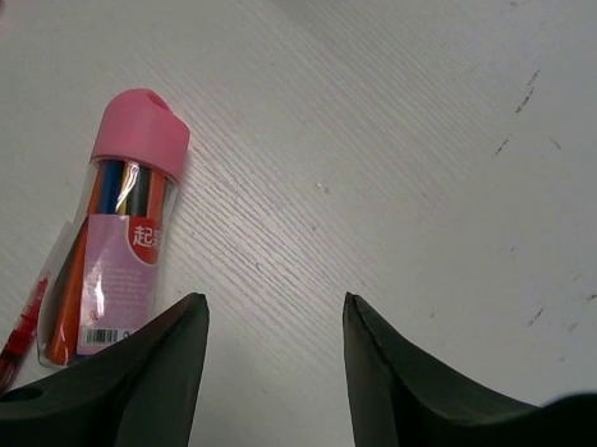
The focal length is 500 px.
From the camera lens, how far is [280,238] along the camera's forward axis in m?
0.270

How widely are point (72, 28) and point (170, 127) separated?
0.300 feet

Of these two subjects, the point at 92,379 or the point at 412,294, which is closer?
the point at 92,379

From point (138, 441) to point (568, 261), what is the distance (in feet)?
0.959

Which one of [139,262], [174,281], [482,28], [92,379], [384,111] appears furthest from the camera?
[482,28]

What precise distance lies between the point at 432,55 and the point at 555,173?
10.6cm

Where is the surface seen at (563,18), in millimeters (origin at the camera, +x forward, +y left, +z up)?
(342, -178, 138)

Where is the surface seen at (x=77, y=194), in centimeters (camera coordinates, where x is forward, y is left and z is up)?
(25.5, 11.3, 1.5)

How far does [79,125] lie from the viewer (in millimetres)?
262

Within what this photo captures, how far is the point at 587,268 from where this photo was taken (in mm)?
305

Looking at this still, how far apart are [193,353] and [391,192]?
0.615 ft

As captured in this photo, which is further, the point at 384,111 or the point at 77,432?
the point at 384,111

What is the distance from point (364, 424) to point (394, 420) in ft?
0.109

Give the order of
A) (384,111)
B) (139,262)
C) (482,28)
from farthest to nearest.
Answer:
(482,28) → (384,111) → (139,262)

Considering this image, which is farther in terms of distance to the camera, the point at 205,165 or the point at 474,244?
the point at 474,244

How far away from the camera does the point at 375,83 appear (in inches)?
11.89

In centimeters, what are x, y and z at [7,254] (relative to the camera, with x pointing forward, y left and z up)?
(24.1, 14.2, -1.5)

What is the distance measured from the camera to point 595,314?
30.0 centimetres

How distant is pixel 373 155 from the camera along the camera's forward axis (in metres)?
0.292

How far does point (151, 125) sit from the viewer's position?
0.762 ft

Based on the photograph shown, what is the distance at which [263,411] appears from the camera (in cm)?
24.9

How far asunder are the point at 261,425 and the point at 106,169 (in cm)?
14.5

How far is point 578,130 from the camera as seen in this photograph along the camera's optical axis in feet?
1.068
